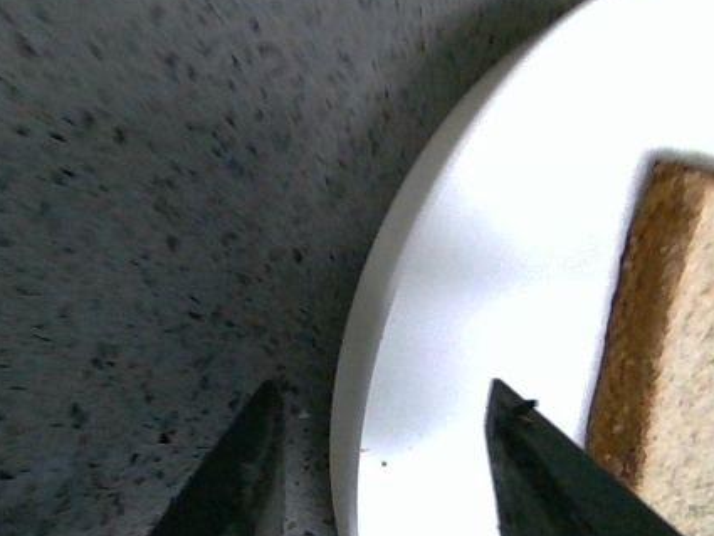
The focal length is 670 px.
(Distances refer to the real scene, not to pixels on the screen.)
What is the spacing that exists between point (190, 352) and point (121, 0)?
56mm

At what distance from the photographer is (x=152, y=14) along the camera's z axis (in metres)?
0.102

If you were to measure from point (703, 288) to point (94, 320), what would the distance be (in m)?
0.134

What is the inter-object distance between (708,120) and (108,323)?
0.521 feet

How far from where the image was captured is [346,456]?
0.378 feet

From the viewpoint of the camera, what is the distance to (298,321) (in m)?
0.125

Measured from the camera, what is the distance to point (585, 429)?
0.560 feet

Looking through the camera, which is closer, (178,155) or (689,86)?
(178,155)

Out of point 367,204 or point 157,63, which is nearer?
point 157,63

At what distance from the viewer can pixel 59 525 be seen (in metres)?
0.102

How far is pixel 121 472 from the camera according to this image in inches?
4.21

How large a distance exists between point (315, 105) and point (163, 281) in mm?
42

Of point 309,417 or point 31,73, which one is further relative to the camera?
point 309,417

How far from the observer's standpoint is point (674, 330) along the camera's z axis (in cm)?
15.8

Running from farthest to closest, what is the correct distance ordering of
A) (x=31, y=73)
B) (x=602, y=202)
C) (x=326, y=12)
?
(x=602, y=202) → (x=326, y=12) → (x=31, y=73)

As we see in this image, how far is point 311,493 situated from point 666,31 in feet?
0.434

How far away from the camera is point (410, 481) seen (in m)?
0.140

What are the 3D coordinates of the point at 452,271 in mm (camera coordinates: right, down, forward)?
(19, 1, 138)

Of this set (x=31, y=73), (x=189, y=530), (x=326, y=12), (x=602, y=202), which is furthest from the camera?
(x=602, y=202)

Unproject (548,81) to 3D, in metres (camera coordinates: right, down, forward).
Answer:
(0.040, -0.039, 0.145)

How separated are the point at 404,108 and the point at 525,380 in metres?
0.068

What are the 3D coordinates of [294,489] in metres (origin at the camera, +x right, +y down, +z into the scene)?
(-0.012, 0.043, 0.129)

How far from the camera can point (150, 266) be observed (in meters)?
0.106
